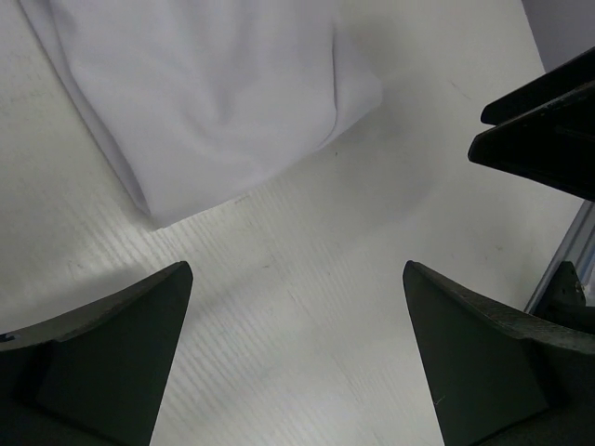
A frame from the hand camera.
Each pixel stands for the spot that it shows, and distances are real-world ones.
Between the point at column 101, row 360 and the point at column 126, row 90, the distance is 14 cm.
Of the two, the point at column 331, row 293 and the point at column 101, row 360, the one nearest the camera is the point at column 101, row 360.
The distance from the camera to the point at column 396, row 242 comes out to 28 cm.
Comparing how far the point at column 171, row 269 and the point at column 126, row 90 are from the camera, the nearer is the point at column 171, row 269.
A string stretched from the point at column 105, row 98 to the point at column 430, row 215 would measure 25 cm.
